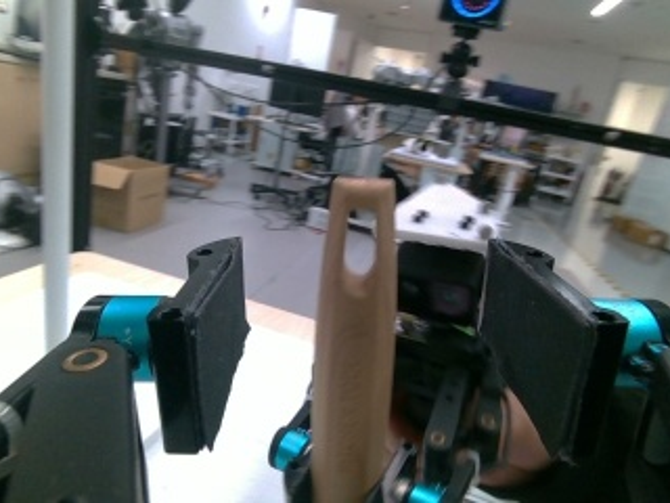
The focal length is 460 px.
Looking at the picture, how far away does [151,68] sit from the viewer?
3.354 meters

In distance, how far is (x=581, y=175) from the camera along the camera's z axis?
5.068m

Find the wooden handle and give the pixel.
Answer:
[352,336]

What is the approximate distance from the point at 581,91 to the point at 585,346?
5983mm

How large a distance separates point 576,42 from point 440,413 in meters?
5.960

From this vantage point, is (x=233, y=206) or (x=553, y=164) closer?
(x=233, y=206)

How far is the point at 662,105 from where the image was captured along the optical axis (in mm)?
5012

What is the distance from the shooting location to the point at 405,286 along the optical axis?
22.4cm

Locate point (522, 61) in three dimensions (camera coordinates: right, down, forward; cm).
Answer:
(209.1, -211.7, 511.8)

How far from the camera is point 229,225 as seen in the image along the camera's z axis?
312.8 cm

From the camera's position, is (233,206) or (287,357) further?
(233,206)

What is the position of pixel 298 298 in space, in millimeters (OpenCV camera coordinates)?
(-184, 236, 2276)

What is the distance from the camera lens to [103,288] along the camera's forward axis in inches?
24.04

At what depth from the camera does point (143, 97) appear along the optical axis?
11.104 feet

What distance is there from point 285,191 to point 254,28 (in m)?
1.975

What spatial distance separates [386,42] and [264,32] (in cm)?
127.1

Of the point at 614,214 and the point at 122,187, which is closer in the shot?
the point at 122,187

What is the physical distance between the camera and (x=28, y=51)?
9.544 feet
